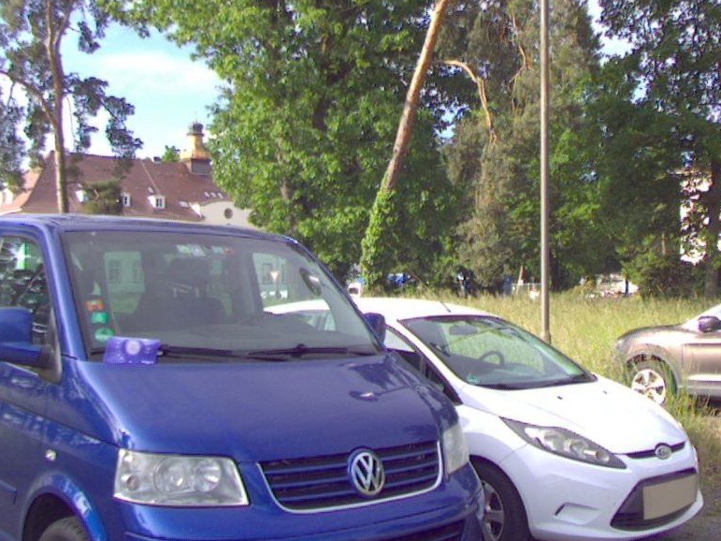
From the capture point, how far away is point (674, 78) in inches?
1892

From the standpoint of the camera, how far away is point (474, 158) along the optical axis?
34.7m

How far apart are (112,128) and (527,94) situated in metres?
23.8

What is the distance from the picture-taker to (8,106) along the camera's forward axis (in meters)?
47.2

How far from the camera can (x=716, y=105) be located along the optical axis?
37531 mm

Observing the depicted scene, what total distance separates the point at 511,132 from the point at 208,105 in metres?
13.0

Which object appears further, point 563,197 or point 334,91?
point 563,197

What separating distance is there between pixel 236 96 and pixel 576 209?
28.5 meters

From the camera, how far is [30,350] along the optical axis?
387cm

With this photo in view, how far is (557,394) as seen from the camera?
19.1 ft

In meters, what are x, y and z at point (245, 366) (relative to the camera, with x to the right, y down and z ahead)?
(-0.48, 0.38, 3.86)

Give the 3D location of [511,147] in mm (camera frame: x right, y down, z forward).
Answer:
(5184, -4111, 32240)

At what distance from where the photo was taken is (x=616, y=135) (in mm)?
45996

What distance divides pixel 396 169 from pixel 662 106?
12.9m

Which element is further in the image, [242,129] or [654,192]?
[654,192]

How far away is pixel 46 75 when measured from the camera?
1944 inches

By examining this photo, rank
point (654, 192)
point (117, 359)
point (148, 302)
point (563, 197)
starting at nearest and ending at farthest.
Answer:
point (117, 359), point (148, 302), point (654, 192), point (563, 197)

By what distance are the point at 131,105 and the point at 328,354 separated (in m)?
46.0

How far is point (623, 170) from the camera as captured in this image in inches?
1635

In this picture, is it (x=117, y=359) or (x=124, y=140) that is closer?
(x=117, y=359)

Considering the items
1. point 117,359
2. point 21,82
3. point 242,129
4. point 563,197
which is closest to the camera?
point 117,359

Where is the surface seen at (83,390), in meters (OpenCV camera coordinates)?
(-1.11, 0.46, 3.69)

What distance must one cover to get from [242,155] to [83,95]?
1669cm
